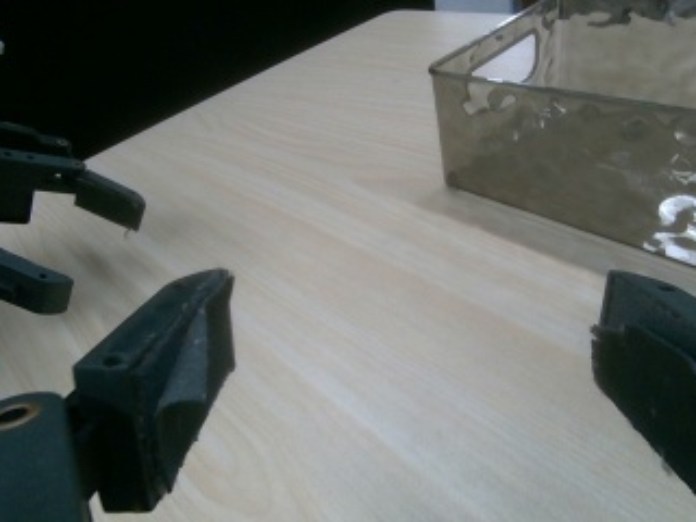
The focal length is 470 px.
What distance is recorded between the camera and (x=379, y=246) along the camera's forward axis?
0.912ft

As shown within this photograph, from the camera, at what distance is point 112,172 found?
445 millimetres

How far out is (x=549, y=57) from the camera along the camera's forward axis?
337 millimetres

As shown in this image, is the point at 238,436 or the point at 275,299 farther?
the point at 275,299

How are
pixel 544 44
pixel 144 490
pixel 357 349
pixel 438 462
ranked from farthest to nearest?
pixel 544 44 > pixel 357 349 > pixel 438 462 > pixel 144 490

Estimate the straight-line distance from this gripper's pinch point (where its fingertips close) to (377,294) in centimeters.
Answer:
13.7

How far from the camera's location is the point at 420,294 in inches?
9.51

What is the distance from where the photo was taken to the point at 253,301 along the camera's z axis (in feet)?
0.876

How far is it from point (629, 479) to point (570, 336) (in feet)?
0.207

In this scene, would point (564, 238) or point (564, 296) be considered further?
point (564, 238)

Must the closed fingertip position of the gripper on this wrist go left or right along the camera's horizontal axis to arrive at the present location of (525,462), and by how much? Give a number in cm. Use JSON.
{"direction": "right", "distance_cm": 5.0}

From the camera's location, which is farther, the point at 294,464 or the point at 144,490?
the point at 294,464

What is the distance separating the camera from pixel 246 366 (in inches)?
9.12

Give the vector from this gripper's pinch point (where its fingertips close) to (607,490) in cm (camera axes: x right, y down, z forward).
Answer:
(7.3, 7.1, 4.2)

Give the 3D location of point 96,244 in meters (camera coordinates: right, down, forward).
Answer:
(-0.183, -0.012, 0.351)

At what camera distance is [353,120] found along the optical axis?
1.363 feet

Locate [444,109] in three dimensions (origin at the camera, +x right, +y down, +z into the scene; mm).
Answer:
(55, -86, 265)

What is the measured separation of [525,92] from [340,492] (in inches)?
7.58

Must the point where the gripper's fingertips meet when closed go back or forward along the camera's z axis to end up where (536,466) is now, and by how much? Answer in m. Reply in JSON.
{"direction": "forward", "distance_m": 0.053}

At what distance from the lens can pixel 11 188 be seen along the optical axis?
10.71 inches

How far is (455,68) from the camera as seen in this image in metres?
0.275

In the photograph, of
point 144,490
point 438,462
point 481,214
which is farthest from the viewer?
point 481,214

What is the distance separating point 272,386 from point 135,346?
0.517 feet

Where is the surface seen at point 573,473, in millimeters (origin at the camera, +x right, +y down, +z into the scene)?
(79, 74, 161)

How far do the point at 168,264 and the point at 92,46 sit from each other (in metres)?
0.734

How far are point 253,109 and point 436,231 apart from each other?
292 millimetres

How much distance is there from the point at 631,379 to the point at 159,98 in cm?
104.3
